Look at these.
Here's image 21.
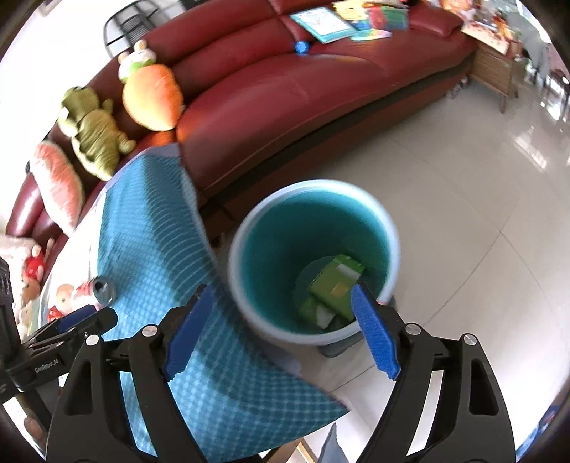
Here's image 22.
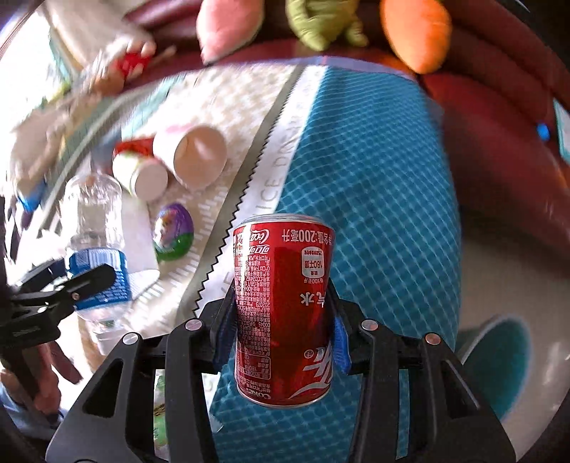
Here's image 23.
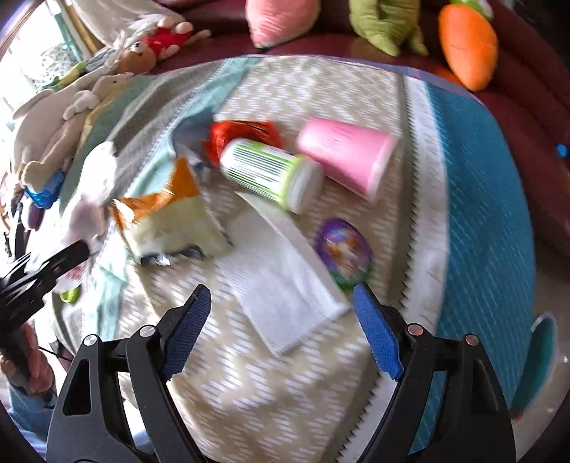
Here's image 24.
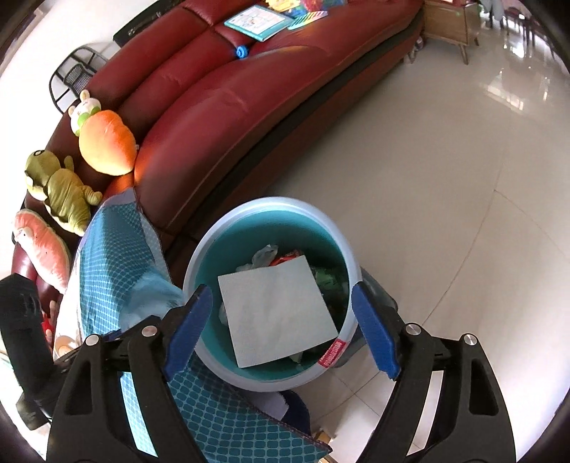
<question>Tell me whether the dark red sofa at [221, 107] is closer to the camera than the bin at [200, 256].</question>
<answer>No</answer>
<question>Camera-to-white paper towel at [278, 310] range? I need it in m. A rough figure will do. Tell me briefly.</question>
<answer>Close to 0.28m.</answer>
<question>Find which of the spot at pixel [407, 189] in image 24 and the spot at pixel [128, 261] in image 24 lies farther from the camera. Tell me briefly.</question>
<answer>It's the spot at pixel [407, 189] in image 24.</answer>
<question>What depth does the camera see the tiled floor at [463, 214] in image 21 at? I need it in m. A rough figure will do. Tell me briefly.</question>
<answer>Estimated at 0.61m.</answer>
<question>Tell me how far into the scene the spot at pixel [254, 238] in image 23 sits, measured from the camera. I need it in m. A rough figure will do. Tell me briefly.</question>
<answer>0.22m or so.</answer>
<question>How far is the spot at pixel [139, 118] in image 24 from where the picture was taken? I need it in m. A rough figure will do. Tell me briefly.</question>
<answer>I'd estimate 0.72m.</answer>
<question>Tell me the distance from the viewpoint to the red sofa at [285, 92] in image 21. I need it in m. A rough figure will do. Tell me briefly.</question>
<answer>Close to 0.54m.</answer>
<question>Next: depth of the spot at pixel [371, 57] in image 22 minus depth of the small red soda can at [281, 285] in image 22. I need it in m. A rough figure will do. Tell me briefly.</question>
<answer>by 0.36m</answer>
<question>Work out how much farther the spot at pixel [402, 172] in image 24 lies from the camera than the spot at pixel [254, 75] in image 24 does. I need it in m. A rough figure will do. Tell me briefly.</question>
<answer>By about 0.14m.</answer>
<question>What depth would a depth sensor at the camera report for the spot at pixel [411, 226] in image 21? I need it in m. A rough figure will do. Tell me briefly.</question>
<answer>It's about 0.66m away.</answer>
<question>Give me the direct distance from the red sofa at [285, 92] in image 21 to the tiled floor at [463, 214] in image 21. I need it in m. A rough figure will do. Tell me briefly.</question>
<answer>roughly 0.75m</answer>
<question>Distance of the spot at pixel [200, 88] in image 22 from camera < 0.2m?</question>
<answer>No</answer>
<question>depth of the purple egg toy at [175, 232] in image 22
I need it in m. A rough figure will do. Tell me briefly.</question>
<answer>Its depth is about 0.20m.</answer>
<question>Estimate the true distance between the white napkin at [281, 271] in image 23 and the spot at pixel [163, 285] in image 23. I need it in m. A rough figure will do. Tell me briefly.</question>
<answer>Estimated: 0.13m.</answer>
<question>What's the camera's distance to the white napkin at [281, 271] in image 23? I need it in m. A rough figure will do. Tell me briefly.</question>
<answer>The depth is 0.20m.</answer>
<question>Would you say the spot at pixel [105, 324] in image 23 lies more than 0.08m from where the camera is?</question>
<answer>Yes</answer>
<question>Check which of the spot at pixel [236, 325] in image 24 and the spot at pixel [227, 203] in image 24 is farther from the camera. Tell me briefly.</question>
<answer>My answer is the spot at pixel [227, 203] in image 24.</answer>
